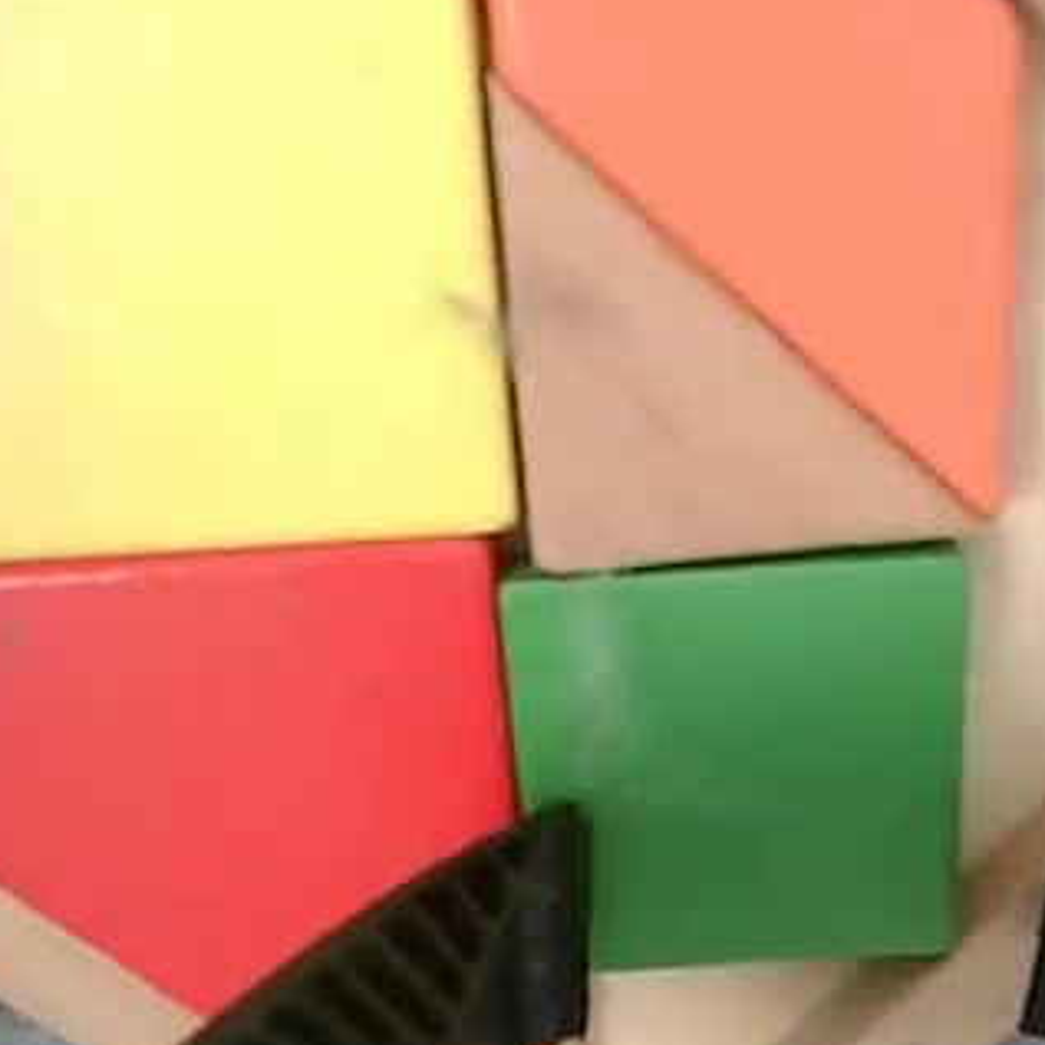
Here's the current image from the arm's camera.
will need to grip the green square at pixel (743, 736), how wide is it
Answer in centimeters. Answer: 3.7 cm.
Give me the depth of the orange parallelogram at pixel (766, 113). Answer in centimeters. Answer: 10.8 cm.
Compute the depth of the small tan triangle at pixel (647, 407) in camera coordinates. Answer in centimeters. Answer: 11.4 cm.
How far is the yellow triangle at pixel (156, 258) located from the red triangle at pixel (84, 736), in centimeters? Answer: 4.0 cm.
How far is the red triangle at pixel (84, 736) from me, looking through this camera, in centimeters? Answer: 12.4 cm.
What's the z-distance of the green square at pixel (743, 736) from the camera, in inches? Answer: 4.9 in.
